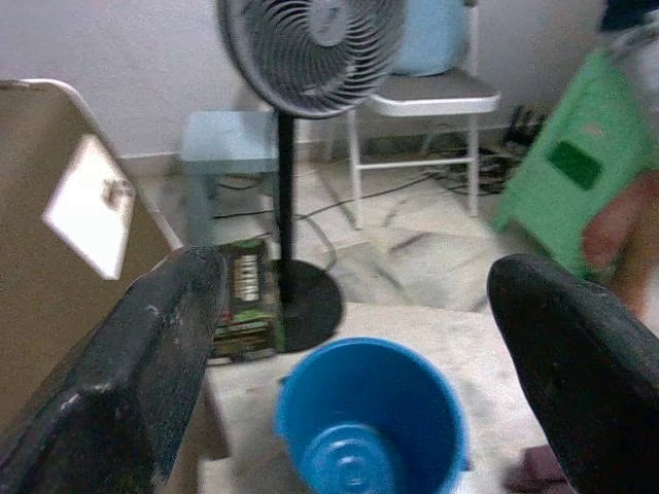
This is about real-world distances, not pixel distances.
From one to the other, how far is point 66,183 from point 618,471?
271mm

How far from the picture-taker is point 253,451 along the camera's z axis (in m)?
0.80

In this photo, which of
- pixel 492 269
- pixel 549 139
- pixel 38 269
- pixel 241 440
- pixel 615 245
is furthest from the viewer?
pixel 549 139

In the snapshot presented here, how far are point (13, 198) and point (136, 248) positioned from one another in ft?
0.34

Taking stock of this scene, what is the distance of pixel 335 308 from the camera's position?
3.359 ft

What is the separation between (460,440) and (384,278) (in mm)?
582

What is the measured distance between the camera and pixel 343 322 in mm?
1010

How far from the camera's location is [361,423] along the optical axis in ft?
2.70

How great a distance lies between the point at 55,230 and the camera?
214mm

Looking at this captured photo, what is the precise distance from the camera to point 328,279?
108.9 cm

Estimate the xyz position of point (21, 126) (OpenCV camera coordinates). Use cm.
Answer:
(-17.2, -6.8, 23.1)

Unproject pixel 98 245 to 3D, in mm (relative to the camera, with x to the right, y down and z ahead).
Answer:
(-139, -2, 248)

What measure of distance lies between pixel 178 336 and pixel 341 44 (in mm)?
573

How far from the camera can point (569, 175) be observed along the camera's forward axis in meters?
1.04

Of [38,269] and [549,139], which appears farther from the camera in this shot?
[549,139]

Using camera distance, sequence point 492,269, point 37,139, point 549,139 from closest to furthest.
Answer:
point 492,269, point 37,139, point 549,139

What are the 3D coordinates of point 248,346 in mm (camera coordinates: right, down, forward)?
(-174, 206, 879)

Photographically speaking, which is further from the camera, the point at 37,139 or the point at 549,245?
the point at 549,245

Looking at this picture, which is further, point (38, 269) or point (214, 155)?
point (214, 155)

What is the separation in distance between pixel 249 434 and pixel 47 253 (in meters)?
0.71

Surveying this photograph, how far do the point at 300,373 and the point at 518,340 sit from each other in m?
0.60

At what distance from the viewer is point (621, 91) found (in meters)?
0.89

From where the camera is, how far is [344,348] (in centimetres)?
70.3
